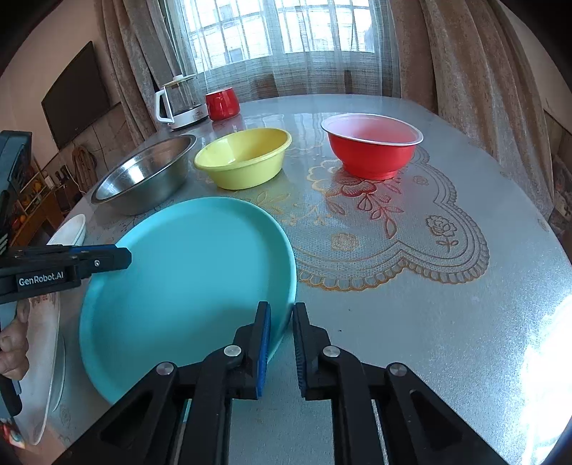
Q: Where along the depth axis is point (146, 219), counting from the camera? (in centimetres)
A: 20.9cm.
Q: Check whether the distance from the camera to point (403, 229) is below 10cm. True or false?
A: False.
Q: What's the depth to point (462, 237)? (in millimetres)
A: 156mm.
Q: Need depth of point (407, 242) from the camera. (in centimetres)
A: 16.4cm.
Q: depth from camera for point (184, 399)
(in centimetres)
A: 6.1cm.
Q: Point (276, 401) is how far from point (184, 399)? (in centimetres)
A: 6.2cm.
